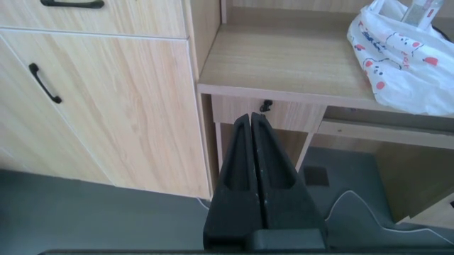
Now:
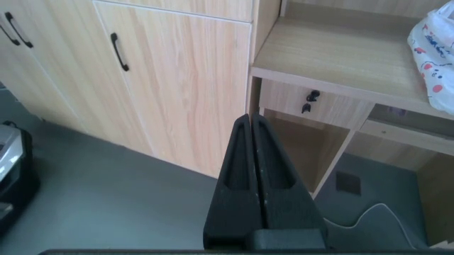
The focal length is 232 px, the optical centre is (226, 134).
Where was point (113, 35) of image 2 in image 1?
[32, 65]
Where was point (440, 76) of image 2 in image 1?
[381, 73]
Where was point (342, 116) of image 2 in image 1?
[298, 121]
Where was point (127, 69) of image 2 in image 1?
[59, 100]
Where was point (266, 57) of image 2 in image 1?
[212, 71]
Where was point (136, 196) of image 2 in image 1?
[100, 233]
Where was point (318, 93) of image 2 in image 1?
[270, 102]
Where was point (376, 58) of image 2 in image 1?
[321, 58]
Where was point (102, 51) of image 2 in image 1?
[24, 84]
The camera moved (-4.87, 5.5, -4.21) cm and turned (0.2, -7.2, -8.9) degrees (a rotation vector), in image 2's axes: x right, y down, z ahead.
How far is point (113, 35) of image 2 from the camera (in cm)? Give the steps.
In image 1: (32, 65)
Lens distortion: small
With the camera's turn undone = (32, 65) rotated by (-0.2, 7.2, 8.9) degrees = (88, 47)
Parallax in x = 88 - 113 = -25 px
Pixels from centre = 88 - 226 = -138 px
Depth = (focal length * move right - pixels from centre * move ahead) / parallax = (232 * (-4.87) - (-138) * (-4.21)) / (-25) = (-1129.84 - 580.98) / (-25) = -1710.82 / (-25) = 68.4 cm
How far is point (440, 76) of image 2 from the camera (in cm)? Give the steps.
In image 1: (381, 73)
Lens distortion: small
With the camera's turn undone = (381, 73) rotated by (-0.2, 7.2, 8.9) degrees = (436, 97)
Parallax in y = 97 - 76 = 21 px
Pixels from centre = 97 - 134 = -37 px
Depth = (focal length * move down - pixels from centre * move ahead) / parallax = (232 * 5.5 - (-37) * (-4.21)) / 21 = (1276 - 155.77) / 21 = 1120.23 / 21 = 53.3 cm
